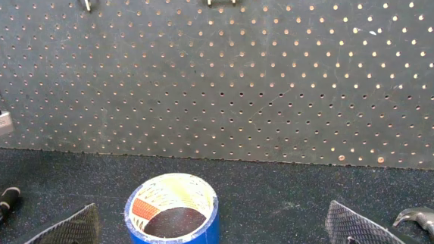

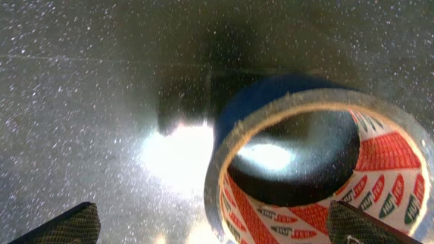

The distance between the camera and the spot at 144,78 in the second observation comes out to 13.5 centimetres.
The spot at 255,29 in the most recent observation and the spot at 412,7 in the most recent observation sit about 7.2 centimetres from each other.
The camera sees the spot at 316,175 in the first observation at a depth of 33.6 centimetres.
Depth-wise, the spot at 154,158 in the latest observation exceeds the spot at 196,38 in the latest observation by 2.0 centimetres.
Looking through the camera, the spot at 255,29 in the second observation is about 12.4 centimetres away.
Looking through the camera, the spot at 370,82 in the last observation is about 12.8 centimetres away.
